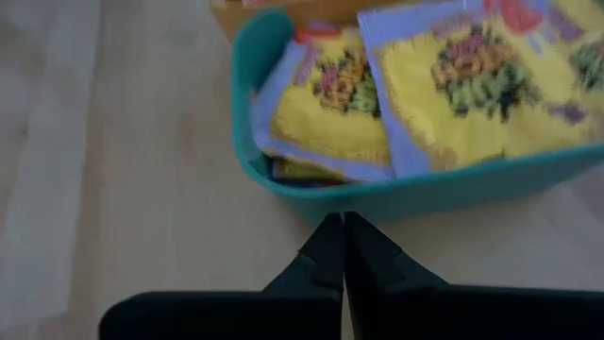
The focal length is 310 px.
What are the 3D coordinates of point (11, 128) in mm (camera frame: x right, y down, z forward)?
(-213, -31, 221)

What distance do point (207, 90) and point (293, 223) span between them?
0.117 metres

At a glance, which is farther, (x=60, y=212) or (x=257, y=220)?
(x=60, y=212)

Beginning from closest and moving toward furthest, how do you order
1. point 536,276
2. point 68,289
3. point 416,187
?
point 416,187 → point 536,276 → point 68,289

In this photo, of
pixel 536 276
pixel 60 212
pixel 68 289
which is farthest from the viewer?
pixel 60 212

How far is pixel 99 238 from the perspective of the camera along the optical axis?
0.166m

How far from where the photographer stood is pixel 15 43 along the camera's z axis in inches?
10.89

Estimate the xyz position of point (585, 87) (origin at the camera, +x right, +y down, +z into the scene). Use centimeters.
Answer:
(9.8, -2.9, 10.6)

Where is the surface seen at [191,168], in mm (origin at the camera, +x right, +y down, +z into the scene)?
(-67, -2, 180)

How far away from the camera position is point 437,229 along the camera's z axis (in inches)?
5.55

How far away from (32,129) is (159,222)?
139mm

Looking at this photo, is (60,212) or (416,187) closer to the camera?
(416,187)

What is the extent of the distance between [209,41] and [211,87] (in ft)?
0.165

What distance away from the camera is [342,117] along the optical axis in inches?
4.70

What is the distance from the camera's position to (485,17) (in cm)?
12.8

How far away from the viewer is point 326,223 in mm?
95

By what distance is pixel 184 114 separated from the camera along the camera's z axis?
0.664ft

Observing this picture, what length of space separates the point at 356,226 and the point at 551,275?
0.096 m

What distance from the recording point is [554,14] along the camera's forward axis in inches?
4.85

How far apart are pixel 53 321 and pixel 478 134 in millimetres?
206

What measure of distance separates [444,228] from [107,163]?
198 mm

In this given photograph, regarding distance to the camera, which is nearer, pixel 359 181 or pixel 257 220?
pixel 359 181

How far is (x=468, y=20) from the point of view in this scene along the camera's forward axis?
12.9 centimetres
